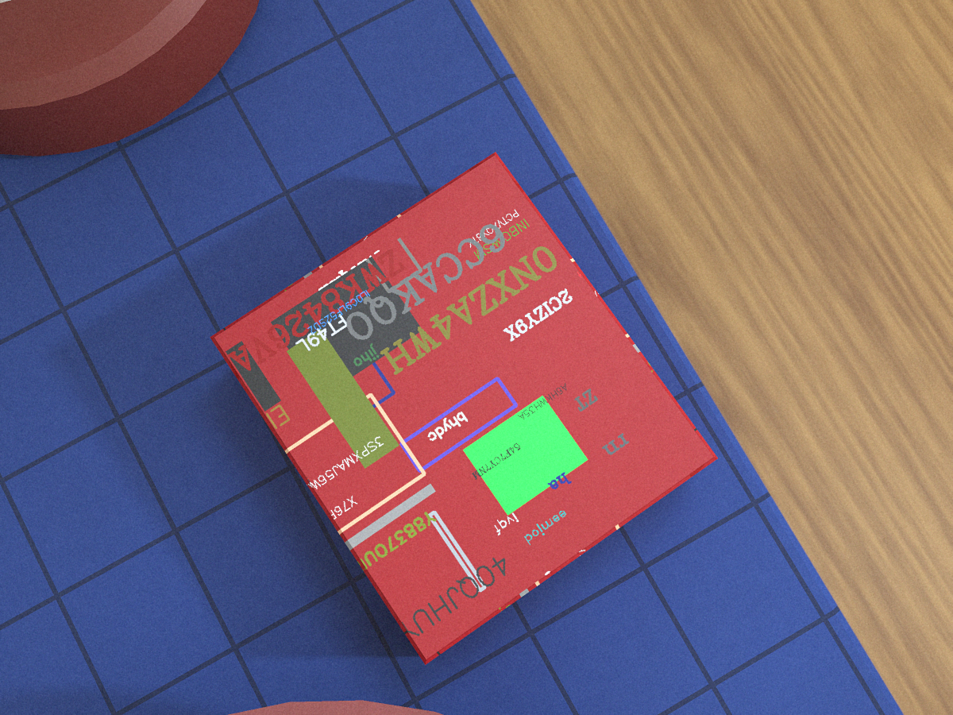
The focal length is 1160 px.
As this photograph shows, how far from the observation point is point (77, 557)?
10.26 inches

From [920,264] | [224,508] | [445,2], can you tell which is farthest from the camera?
[920,264]

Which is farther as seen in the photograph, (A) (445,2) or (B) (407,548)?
(A) (445,2)

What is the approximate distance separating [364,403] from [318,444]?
0.041ft

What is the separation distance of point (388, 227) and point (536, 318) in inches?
1.46

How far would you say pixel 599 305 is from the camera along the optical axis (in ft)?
0.800

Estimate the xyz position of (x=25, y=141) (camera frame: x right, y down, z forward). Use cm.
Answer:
(-10.4, -5.0, 26.6)

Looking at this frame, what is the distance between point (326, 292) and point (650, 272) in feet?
2.480

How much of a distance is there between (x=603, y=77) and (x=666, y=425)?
815 millimetres

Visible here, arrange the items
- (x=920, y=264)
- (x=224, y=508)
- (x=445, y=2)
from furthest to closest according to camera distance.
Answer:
(x=920, y=264), (x=445, y=2), (x=224, y=508)

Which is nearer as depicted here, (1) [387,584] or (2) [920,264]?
(1) [387,584]

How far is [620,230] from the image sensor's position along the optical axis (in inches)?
38.69

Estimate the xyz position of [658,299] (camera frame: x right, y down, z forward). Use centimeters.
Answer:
(15.3, -4.9, 97.1)

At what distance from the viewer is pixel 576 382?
0.790 ft

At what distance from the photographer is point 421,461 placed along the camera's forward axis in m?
0.237

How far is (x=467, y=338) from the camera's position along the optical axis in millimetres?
242

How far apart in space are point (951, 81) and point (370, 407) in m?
0.923

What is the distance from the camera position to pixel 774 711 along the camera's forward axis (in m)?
0.256

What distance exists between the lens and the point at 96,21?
0.813 feet

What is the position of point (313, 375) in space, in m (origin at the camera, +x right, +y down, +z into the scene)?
(-0.034, 0.004, 0.241)

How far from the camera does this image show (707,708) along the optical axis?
256mm

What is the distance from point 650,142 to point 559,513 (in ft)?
2.638

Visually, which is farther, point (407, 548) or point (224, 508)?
point (224, 508)
